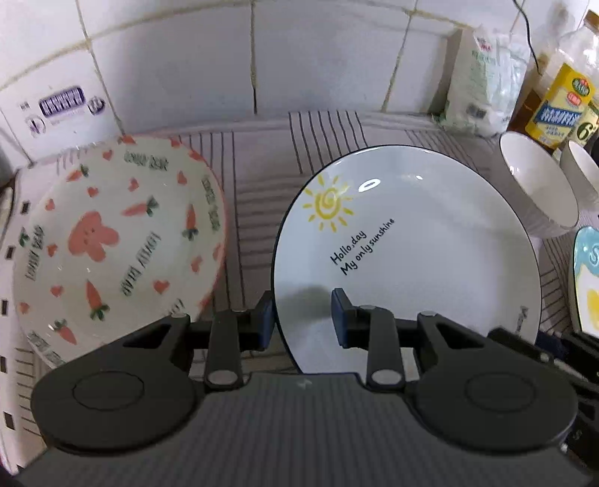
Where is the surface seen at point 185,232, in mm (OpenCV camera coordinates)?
(-85, 1, 194)

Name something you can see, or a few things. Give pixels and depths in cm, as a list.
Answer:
- striped cloth (321, 131): 26.6 cm
- tiled wall (261, 56): 22.4 cm
- carrot-and-bunny plate (115, 239): 18.8 cm
- white sun plate (407, 247): 17.9 cm

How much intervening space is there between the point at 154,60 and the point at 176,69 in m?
0.025

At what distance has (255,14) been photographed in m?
0.185

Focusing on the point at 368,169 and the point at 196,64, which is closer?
the point at 368,169

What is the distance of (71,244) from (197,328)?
186 mm

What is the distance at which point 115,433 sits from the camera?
0.035m

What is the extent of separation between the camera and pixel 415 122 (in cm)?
29.6

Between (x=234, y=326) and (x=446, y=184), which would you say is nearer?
(x=234, y=326)

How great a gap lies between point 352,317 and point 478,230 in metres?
0.143

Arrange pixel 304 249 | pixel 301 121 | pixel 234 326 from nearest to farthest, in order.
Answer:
1. pixel 234 326
2. pixel 304 249
3. pixel 301 121

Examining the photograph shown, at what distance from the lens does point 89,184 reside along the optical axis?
0.658 ft

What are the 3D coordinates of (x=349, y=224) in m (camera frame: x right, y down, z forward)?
(0.030, -0.004, 0.176)

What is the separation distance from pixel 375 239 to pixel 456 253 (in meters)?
0.065

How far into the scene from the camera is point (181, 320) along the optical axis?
0.088m

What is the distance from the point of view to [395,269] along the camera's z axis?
174 millimetres

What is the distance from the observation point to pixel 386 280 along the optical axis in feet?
0.558

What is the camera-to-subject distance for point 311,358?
13.0 centimetres
